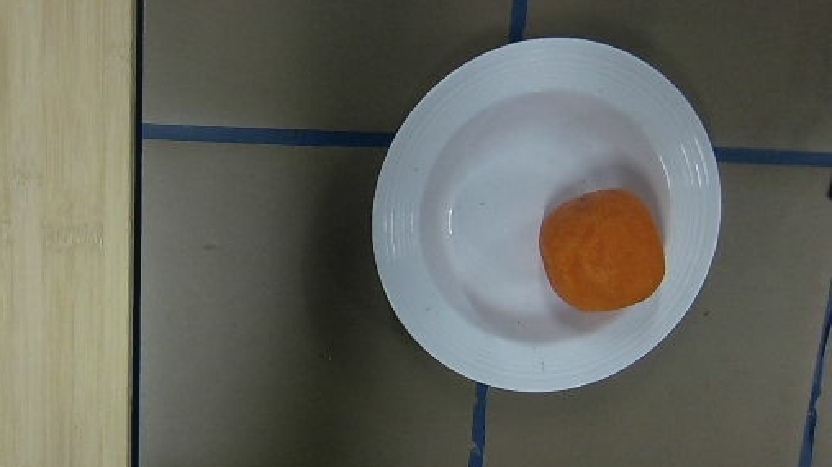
Q1. Distance from the plate seen at x=542, y=122 to the orange seen at x=600, y=240, in centimetres? Reply in plain English.
A1. roughly 8.6 cm

Q2. Grasp planning: width of the orange seen at x=600, y=240, in centimetres? Reply in plain English.
A2. Best guess: 6.8 cm.

Q3. What does the plate seen at x=542, y=122 measure across, in centimetres? Reply in plain English.
A3. That'd be about 22.2 cm.

Q4. Looking at this photo, what's the depth of the plate seen at x=542, y=122, in centimetres? Reply in plain English.
A4. Approximately 48.1 cm.

